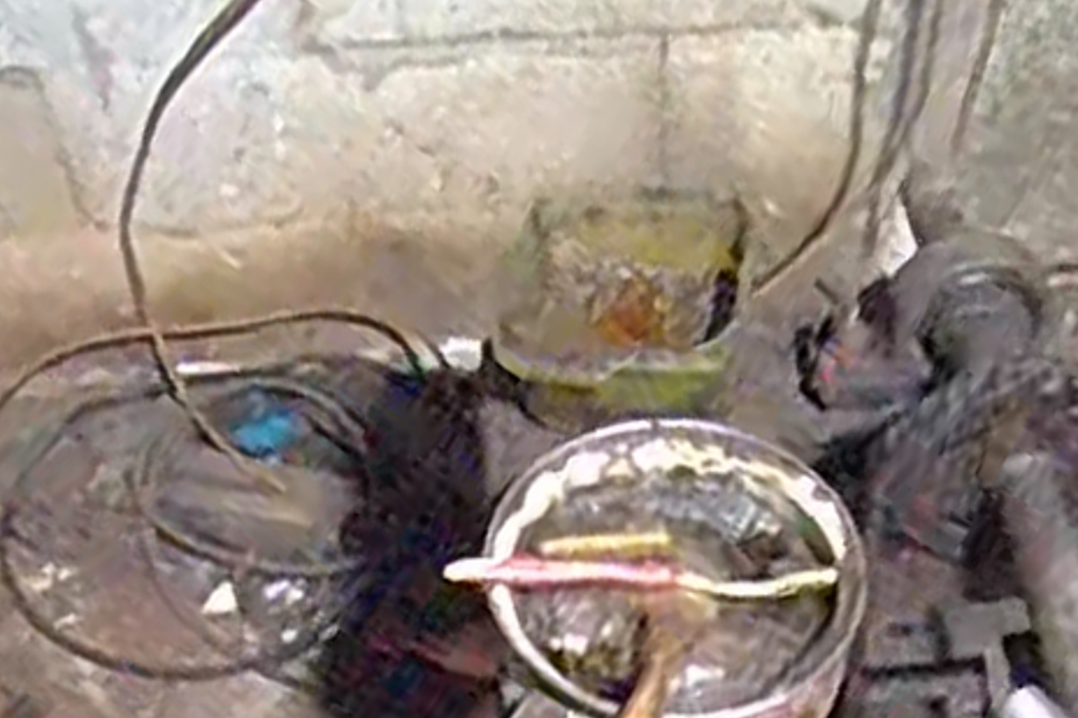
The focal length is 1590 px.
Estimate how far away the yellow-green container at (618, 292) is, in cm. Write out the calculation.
Edges: (497, 307), (742, 307)
Actual span ≈ 13.9 cm
Span in pixels = 742 - 497 = 245 px
Distance from the camera = focal length × actual span / span in pixels = 1590 × 13.9 / 245 = 90.2 cm
